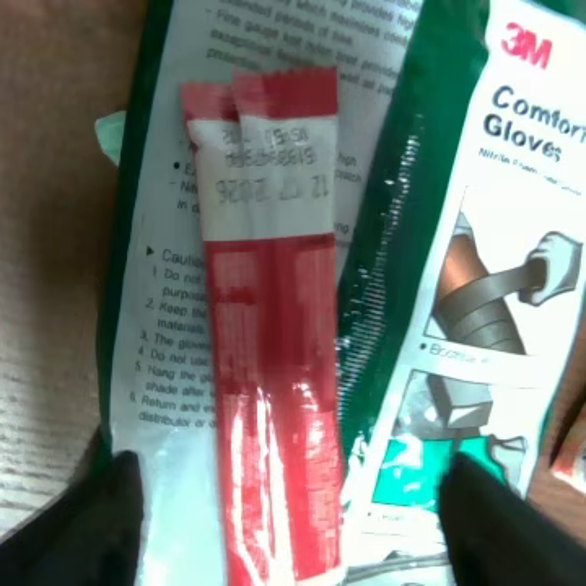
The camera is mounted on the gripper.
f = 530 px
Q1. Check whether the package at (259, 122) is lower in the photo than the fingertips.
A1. No.

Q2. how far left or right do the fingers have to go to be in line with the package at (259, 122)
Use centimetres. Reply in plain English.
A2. Around 0.5 cm left.

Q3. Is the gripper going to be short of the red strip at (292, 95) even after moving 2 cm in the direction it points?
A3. yes

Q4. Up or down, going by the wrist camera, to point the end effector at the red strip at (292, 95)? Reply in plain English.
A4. In the picture, up.

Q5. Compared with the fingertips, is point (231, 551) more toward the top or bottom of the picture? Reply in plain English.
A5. Point (231, 551) is nearer the bottom of the picture than the fingertips.

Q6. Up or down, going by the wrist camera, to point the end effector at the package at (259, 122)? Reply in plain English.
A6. That's a move up.

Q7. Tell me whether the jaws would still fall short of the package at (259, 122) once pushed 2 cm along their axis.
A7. yes

